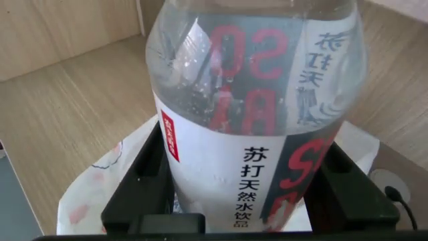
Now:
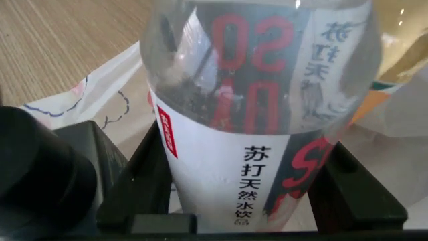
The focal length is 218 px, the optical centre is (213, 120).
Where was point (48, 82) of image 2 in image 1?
[91, 142]
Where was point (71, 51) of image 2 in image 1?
[105, 119]
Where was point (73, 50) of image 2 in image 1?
[106, 118]
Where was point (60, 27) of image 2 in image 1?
[96, 101]
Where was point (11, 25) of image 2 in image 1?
[64, 102]
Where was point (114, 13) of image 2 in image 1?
[132, 90]
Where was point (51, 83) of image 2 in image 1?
[93, 142]
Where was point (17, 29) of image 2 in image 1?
[68, 104]
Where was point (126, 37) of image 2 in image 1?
[140, 108]
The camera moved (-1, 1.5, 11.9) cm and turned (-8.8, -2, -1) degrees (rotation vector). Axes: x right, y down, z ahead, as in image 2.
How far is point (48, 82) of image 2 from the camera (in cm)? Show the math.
Match in image 1: (91, 142)
Lens distortion: small
With the camera's turn undone = (91, 142) rotated by (8.8, 2, 1) degrees = (101, 106)
Parallax in x = 101 - 48 = 53 px
Pixels from centre = 101 - 213 = -112 px
Depth = (focal length * move right - pixels from centre * move ahead) / parallax = (218 * (-1) - (-112) * 11.9) / 53 = (-218 - (-1332.8)) / 53 = 1114.8 / 53 = 21.0 cm
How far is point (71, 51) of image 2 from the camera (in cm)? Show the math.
Match in image 1: (105, 119)
Lens distortion: small
With the camera's turn undone = (105, 119) rotated by (8.8, 2, 1) degrees = (113, 84)
Parallax in x = 113 - 71 = 42 px
Pixels from centre = 113 - 213 = -100 px
Depth = (focal length * move right - pixels from centre * move ahead) / parallax = (218 * (-1) - (-100) * 11.9) / 42 = (-218 - (-1190)) / 42 = 972 / 42 = 23.1 cm
